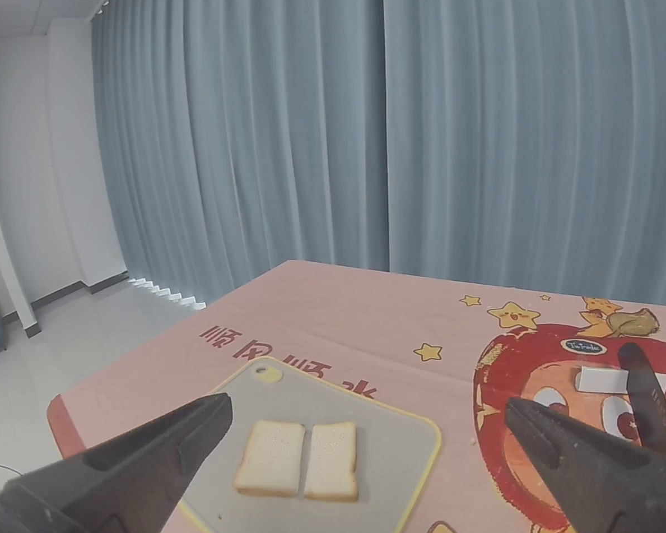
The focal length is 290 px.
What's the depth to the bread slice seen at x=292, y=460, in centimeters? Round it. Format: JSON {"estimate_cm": 23}
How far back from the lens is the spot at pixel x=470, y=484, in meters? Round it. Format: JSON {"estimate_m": 0.19}
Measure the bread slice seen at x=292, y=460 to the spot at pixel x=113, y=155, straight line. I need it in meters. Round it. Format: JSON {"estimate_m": 3.04}
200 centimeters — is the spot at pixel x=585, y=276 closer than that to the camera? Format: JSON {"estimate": true}
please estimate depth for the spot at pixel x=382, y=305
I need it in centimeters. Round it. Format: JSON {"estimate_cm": 49}
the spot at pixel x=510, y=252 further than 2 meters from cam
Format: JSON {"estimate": false}
